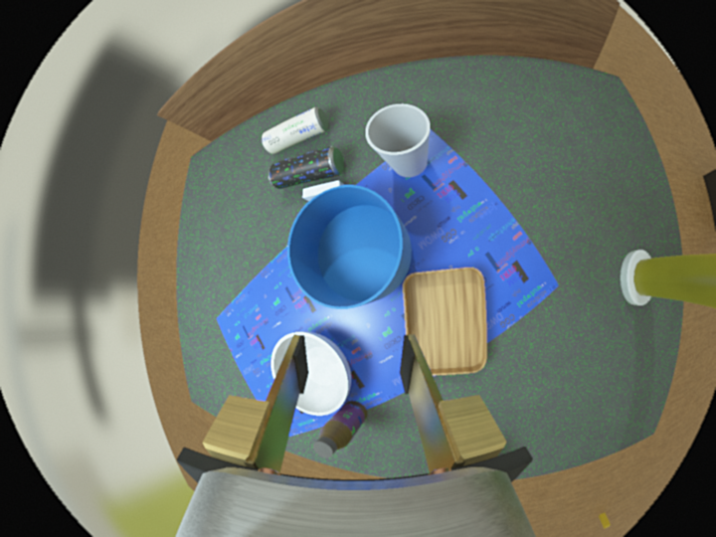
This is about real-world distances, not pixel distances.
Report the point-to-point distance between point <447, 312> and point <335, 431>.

231 mm.

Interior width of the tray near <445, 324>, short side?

108 mm.

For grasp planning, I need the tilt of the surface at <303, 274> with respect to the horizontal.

90°.

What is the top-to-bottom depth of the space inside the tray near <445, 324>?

20 mm.

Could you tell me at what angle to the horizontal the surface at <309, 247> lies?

89°.

